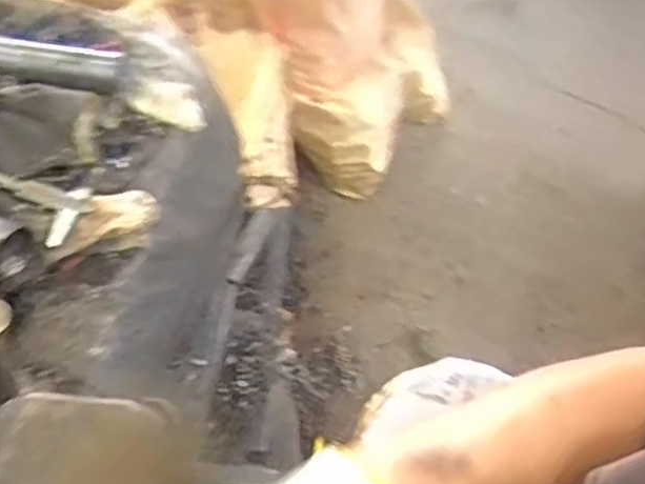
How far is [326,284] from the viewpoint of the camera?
183.4 centimetres

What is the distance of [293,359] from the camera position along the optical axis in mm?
1720

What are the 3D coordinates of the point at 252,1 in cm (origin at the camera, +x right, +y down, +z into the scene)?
(-17.6, -60.0, 193.2)

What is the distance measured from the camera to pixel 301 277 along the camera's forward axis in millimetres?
1847

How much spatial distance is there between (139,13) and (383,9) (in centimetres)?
65.3

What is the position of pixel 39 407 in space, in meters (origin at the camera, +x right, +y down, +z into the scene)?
(-0.196, 0.115, 0.531)

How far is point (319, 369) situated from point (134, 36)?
0.937 metres

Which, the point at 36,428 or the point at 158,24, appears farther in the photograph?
the point at 158,24

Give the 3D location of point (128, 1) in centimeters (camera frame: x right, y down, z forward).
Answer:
(-45.7, -56.7, 181.3)

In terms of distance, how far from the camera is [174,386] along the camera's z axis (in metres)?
0.782

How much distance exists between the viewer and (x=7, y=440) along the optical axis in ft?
1.691

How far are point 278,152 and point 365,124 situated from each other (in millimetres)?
692

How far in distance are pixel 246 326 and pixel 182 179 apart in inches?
12.14

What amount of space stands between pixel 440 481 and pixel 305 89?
1841 mm

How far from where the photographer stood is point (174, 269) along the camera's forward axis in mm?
835

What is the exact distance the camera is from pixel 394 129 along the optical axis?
2150 millimetres

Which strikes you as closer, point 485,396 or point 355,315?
point 485,396

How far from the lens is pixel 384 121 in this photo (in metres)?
2.138

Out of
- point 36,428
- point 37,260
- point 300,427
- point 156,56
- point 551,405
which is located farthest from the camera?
point 300,427

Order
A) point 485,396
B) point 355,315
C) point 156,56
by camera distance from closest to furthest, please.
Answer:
point 156,56
point 485,396
point 355,315

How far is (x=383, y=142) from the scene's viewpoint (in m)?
2.164

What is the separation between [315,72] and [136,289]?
1411mm

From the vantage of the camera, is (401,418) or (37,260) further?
(401,418)
